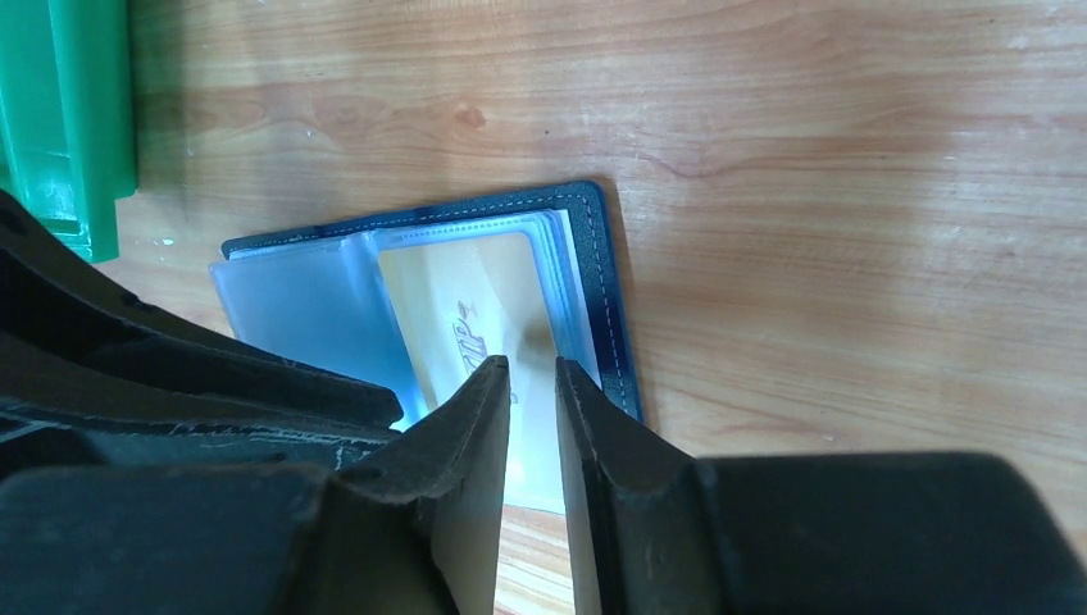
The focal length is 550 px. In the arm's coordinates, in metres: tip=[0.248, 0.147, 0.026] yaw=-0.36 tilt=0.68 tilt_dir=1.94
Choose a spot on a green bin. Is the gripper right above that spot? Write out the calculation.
Green bin: pixel (66, 73)
Spot straight below the gripper: (527, 361)
Offset right in the picture ≈ -0.149 m
Offset up in the picture ≈ 0.078 m
Picture right, in the arm's axes = (cos(yaw), sin(yaw)) = (cos(-0.36), sin(-0.36)) = (0.936, -0.352)
Picture up, in the arm's axes = (-sin(yaw), cos(yaw)) = (0.352, 0.936)
Move = offset right * picture right + offset up * picture up = -0.149 * (0.936, -0.352) + 0.078 * (0.352, 0.936) = (-0.112, 0.125) m
Target = tip + move = (0.248, 0.147) + (-0.112, 0.125) = (0.136, 0.272) m
Length of the move = sqrt((-0.112)^2 + 0.125^2) = 0.168 m
Lined up (within 0.02 m)? 0.168 >= 0.02, so no
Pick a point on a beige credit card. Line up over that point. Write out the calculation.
Beige credit card: pixel (469, 308)
Spot straight below the gripper: (527, 361)
Offset right in the picture ≈ -0.018 m
Offset up in the picture ≈ 0.014 m
Picture right, in the arm's axes = (cos(yaw), sin(yaw)) = (cos(-0.36), sin(-0.36)) = (0.936, -0.352)
Picture up, in the arm's axes = (-sin(yaw), cos(yaw)) = (0.352, 0.936)
Move = offset right * picture right + offset up * picture up = -0.018 * (0.936, -0.352) + 0.014 * (0.352, 0.936) = (-0.012, 0.019) m
Target = tip + move = (0.248, 0.147) + (-0.012, 0.019) = (0.236, 0.166) m
Length of the move = sqrt((-0.012)^2 + 0.019^2) = 0.022 m
Lined up before moving (within 0.02 m)? 0.022 >= 0.02, so no
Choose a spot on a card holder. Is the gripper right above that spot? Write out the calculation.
Card holder: pixel (356, 295)
Spot straight below the gripper: (527, 361)
Offset right in the picture ≈ -0.060 m
Offset up in the picture ≈ 0.011 m
Picture right, in the arm's axes = (cos(yaw), sin(yaw)) = (cos(-0.36), sin(-0.36)) = (0.936, -0.352)
Picture up, in the arm's axes = (-sin(yaw), cos(yaw)) = (0.352, 0.936)
Move = offset right * picture right + offset up * picture up = -0.060 * (0.936, -0.352) + 0.011 * (0.352, 0.936) = (-0.052, 0.031) m
Target = tip + move = (0.248, 0.147) + (-0.052, 0.031) = (0.196, 0.178) m
Length of the move = sqrt((-0.052)^2 + 0.031^2) = 0.061 m
Lined up (within 0.02 m)? 0.061 >= 0.02, so no
